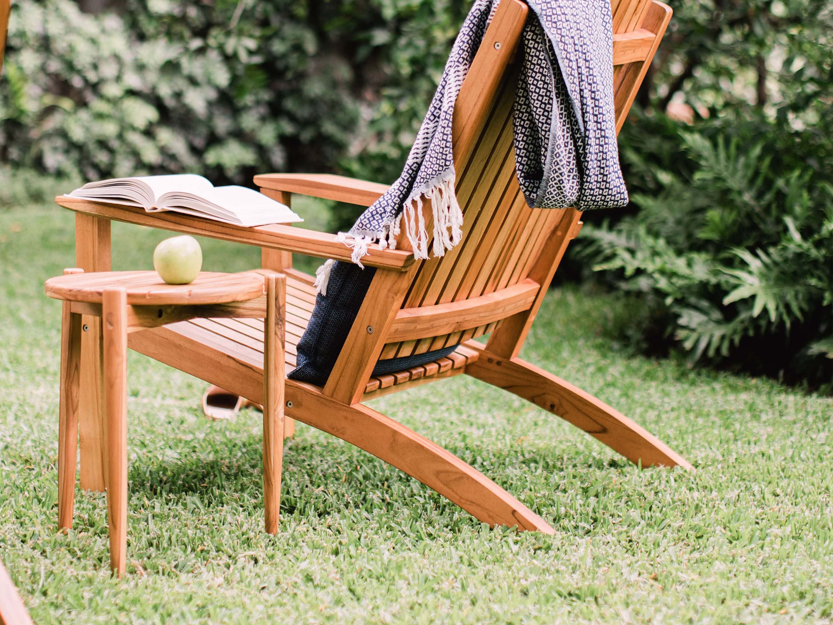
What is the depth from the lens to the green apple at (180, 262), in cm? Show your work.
Edges: (153, 259), (202, 259)
True size across the view ≈ 10.4 cm
Size in pixels = 202 − 153 = 49 px
Focal length ≈ 1000 px
Depth = focal length × true size ÷ size in pixels = 1000 × 10.4 ÷ 49 = 212.2 cm
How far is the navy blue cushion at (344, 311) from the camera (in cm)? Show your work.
Edges: (297, 344), (458, 344)
True size across the view ≈ 36.5 cm
Size in pixels = 458 − 297 = 161 px
Depth = focal length × true size ÷ size in pixels = 1000 × 36.5 ÷ 161 = 226.7 cm
